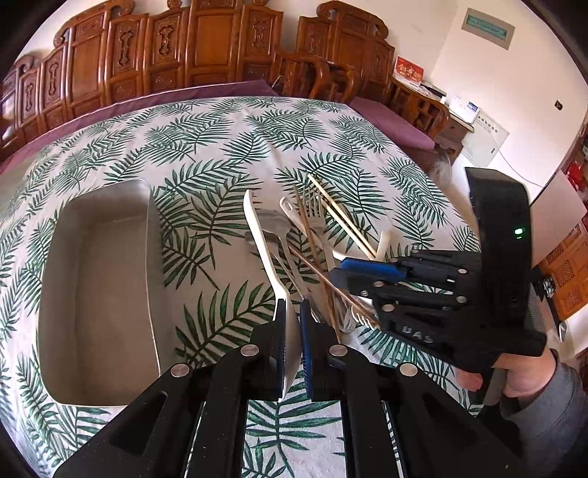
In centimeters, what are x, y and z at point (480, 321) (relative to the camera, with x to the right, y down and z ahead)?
(10.6, 4.1, 9.1)

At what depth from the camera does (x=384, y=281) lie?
0.521ft

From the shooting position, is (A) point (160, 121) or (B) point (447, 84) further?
(B) point (447, 84)

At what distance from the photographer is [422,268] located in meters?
0.166

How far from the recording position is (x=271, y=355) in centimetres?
8.0

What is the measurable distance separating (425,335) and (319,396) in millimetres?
75

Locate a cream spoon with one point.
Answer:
(257, 228)

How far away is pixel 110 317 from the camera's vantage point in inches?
6.05

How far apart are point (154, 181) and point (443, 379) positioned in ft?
1.455

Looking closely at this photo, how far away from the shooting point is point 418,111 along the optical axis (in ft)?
3.353

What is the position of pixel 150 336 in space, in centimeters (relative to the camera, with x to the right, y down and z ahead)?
(-12.5, 7.5, 15.8)

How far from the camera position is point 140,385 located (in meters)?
0.132

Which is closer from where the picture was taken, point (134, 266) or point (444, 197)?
point (134, 266)

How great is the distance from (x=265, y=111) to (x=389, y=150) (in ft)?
1.003

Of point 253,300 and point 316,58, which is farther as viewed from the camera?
point 316,58

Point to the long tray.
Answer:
(99,294)

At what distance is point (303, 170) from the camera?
1.092 ft

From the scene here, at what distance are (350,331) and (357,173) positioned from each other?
10.63 inches

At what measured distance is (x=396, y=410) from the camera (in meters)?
0.055
